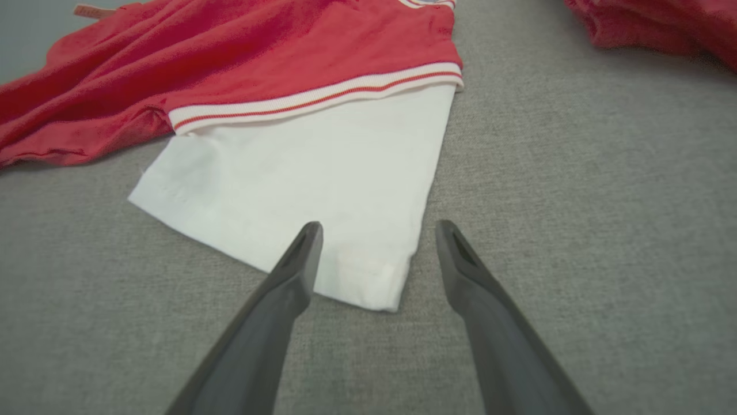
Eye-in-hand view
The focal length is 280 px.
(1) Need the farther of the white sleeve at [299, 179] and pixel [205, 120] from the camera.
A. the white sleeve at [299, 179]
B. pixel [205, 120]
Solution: B.
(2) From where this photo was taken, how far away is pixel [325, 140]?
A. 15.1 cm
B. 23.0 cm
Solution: A.
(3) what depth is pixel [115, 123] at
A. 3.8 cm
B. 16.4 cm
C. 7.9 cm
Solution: B.
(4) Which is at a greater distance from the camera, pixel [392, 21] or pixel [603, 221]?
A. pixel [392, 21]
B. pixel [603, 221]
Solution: A.
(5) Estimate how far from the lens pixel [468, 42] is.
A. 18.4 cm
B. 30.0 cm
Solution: A.
